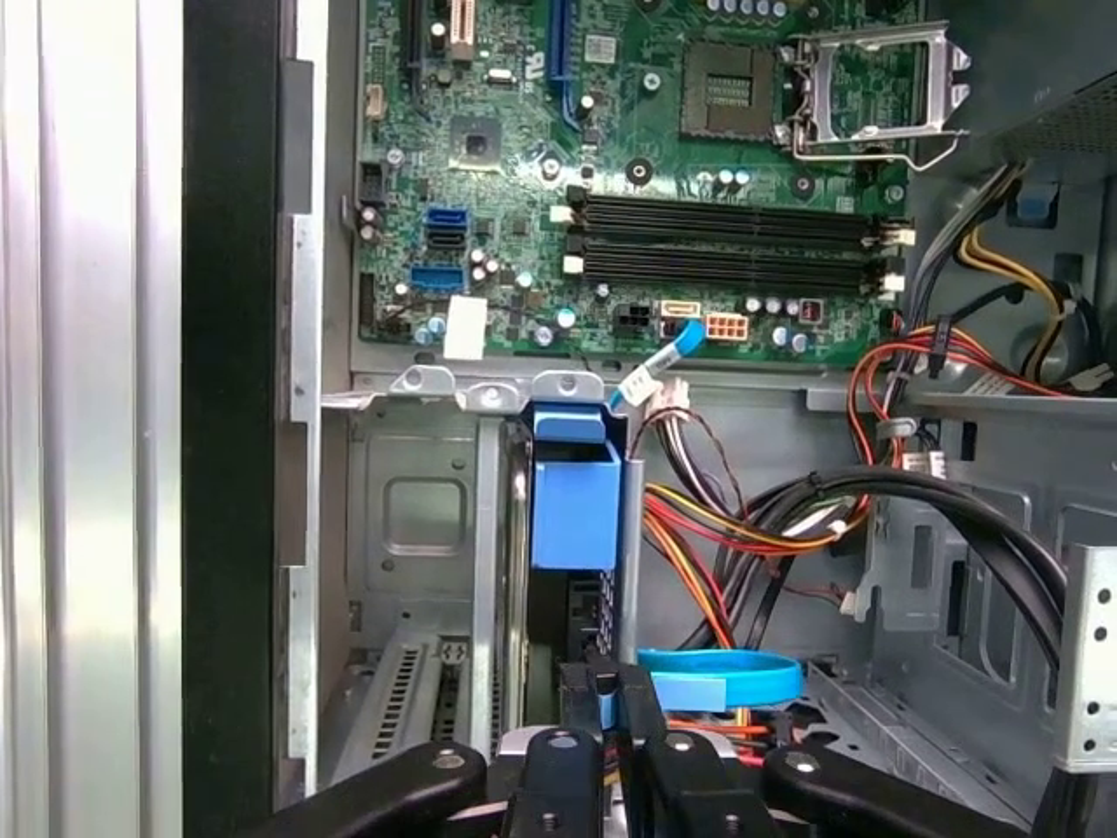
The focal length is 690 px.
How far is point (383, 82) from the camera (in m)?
0.29
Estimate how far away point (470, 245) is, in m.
0.30
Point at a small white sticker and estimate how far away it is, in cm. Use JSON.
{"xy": [599, 44], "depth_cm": 29.6}
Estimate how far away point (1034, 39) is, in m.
0.25
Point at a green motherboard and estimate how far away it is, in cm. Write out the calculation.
Position in the image: (520, 121)
Opposite edges: (358, 168), (904, 184)
Size in the image = sqrt((904 - 358)^2 + (184 - 168)^2) = 546 px
Physical size: about 24.2 cm
Distance from the camera = focal length * physical size / size in the image = 690 * 24.2 / 546 = 30.6 cm
